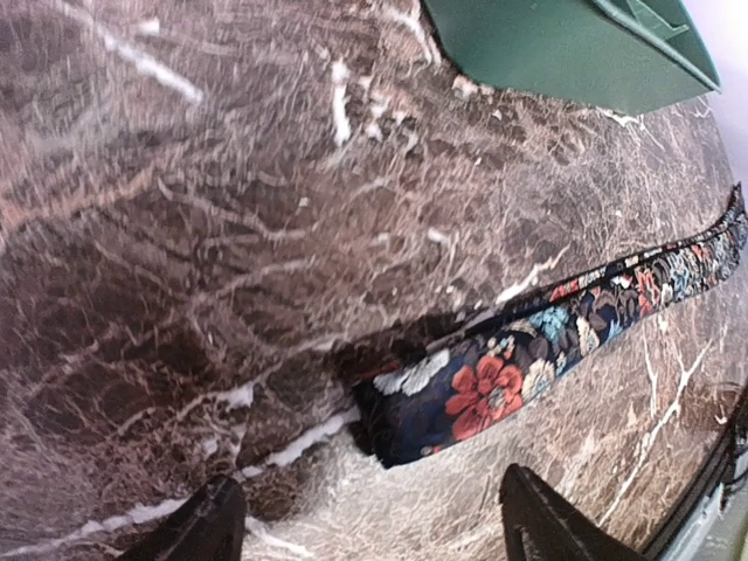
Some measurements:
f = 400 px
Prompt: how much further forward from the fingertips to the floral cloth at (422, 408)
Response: Roughly 31 millimeters ahead of the tips.

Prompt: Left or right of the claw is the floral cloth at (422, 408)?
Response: Right, judging by the image.

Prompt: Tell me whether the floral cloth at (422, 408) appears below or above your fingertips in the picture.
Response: The floral cloth at (422, 408) appears above the fingertips in the picture.

